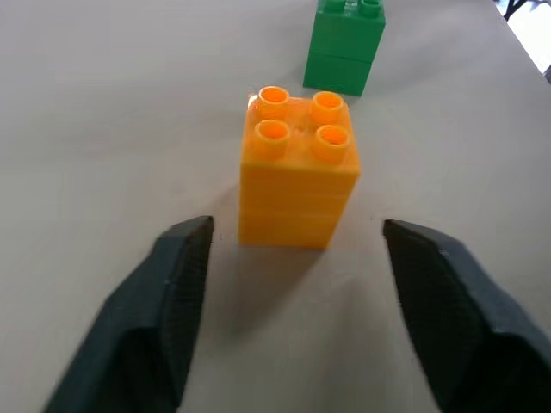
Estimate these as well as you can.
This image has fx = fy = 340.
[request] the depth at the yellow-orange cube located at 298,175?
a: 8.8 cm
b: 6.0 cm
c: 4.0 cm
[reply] a
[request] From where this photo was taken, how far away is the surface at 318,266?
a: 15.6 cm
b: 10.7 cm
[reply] b
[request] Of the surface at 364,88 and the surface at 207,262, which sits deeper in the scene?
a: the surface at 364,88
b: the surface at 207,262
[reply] a
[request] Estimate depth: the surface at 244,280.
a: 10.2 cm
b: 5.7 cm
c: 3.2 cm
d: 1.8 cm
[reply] a
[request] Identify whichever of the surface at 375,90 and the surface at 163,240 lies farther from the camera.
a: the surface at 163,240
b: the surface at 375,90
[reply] b
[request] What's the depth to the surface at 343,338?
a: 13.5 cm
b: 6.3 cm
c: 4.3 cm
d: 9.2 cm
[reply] d
